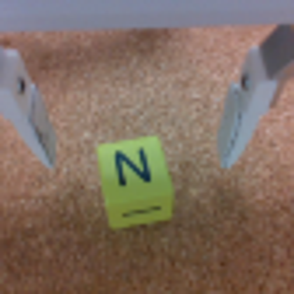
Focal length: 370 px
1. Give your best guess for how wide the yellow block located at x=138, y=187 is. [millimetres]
33 mm
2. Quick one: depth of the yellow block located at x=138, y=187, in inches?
7.2 in
